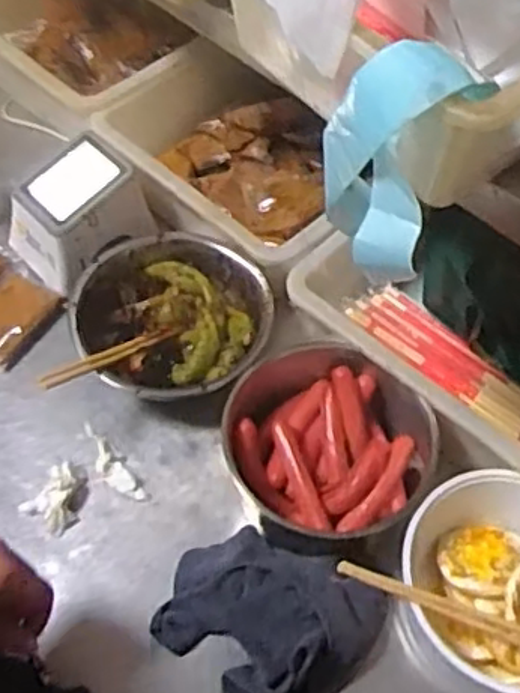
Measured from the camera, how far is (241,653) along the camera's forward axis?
677 mm

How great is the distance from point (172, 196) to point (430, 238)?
0.854 ft

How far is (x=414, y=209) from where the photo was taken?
51.2cm

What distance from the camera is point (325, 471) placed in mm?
752

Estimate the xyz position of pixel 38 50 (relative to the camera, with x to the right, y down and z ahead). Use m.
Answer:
(-0.265, -0.354, 1.003)

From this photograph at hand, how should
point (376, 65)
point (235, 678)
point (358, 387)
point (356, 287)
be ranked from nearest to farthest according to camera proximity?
point (376, 65)
point (235, 678)
point (358, 387)
point (356, 287)

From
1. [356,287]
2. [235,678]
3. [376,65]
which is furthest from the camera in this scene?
[356,287]

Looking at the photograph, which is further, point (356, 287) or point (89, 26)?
point (89, 26)

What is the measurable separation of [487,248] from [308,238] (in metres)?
0.18

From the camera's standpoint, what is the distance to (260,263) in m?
0.80

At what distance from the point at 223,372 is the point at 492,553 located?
0.943 ft

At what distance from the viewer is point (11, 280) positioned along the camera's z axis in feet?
2.80

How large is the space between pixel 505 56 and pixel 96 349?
474 millimetres

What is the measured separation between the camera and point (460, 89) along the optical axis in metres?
0.45

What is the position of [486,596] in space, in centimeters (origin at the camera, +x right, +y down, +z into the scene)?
(17.5, 19.1, 67.0)

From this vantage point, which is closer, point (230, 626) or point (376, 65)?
point (376, 65)

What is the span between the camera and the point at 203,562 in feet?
2.35

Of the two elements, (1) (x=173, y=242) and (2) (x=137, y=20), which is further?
(2) (x=137, y=20)

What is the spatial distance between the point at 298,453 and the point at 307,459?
0.047 ft

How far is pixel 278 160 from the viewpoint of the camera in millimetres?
936

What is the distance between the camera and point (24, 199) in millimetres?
855

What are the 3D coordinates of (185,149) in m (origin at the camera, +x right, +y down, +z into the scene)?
(-0.082, -0.218, 0.930)

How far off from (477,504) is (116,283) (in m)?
0.39
